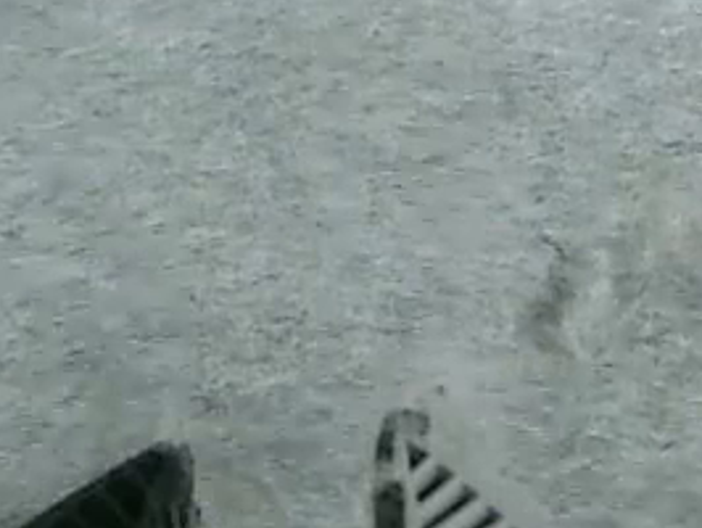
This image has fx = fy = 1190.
**Measure how far the surface at (600, 146) and the surface at (312, 442) are from each other. Use a full sentence.**
The direct distance between the surface at (600, 146) and the surface at (312, 442) works out to 14.2 cm.

**Tell me the distance from the viewpoint to the surface at (362, 352). Use a full sentence.**
As far as I can tell, the surface at (362, 352) is 28.3 cm from the camera.

**I'm trying to figure out how much farther back the surface at (405, 1) is than the surface at (600, 146). Any idea? Use a full sentence.**
The difference in camera distance, the surface at (405, 1) minus the surface at (600, 146), is 6.3 cm.

**Measure how far the surface at (576, 471) and the surface at (381, 101) are from each other. Use a full sentence.**
From the surface at (576, 471) to the surface at (381, 101) it is 14.9 cm.

**Depth estimate for the surface at (381, 101), please. Use a full sentence.**
The depth of the surface at (381, 101) is 36.8 cm.

**I want to know how far the surface at (64, 521) is from the camera. Use a full sentence.**
The surface at (64, 521) lies at roughly 11.5 cm from the camera.

**Find the distance between the surface at (362, 352) and the surface at (405, 1). Use a full sentence.**
The direct distance between the surface at (362, 352) and the surface at (405, 1) works out to 17.4 cm.

